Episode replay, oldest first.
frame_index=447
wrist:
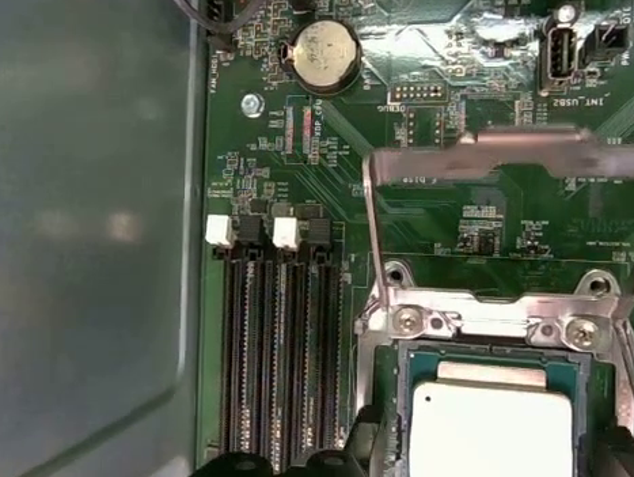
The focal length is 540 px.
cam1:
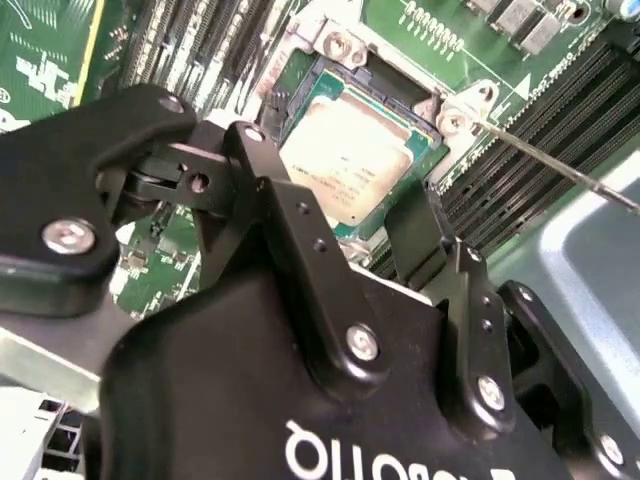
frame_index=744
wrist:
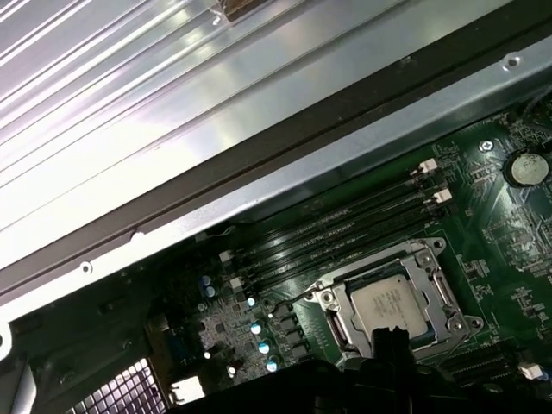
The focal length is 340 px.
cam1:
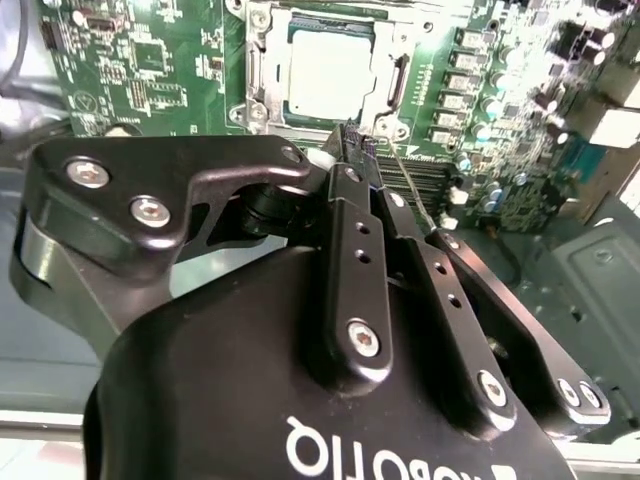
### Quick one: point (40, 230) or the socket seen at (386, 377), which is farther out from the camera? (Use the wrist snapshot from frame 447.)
the socket seen at (386, 377)

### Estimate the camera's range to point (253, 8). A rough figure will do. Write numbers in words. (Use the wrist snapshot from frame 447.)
sixteen centimetres

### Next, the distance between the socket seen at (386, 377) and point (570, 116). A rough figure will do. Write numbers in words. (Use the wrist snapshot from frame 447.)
nine centimetres

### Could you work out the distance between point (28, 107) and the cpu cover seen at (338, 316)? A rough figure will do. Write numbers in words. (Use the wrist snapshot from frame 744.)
thirty-five centimetres

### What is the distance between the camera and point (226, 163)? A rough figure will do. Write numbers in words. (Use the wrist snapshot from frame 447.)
seventeen centimetres

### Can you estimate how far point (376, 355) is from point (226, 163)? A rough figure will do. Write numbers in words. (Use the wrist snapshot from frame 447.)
eight centimetres

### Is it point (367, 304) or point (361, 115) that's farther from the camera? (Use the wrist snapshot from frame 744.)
point (367, 304)

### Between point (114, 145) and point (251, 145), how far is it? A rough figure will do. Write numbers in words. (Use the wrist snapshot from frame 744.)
twenty-five centimetres

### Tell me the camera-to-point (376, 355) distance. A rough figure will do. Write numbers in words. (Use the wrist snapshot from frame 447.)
sixteen centimetres

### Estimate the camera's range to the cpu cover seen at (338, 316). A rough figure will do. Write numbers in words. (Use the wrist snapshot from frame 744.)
twenty-three centimetres

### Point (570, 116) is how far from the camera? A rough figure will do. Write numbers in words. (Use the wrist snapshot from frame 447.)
fifteen centimetres

